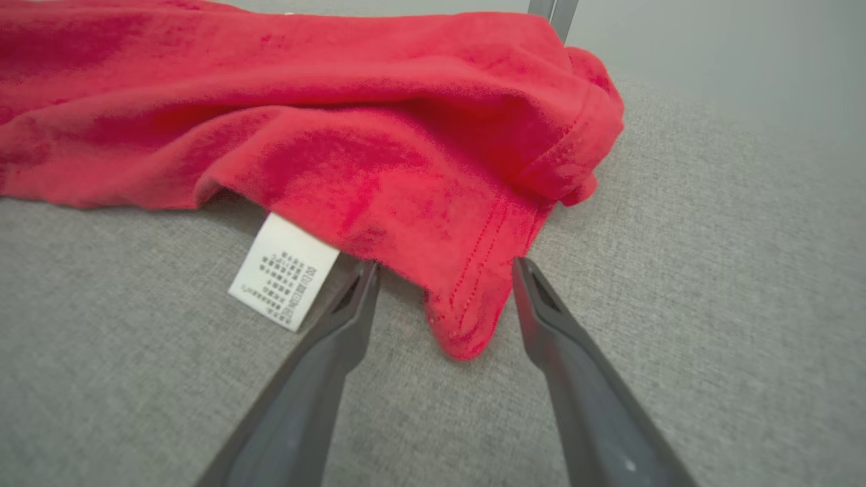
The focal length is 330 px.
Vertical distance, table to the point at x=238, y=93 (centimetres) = 4
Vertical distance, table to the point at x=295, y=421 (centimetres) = 4
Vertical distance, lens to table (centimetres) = 11
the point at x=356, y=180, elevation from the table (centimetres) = 3
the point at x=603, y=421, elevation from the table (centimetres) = 4
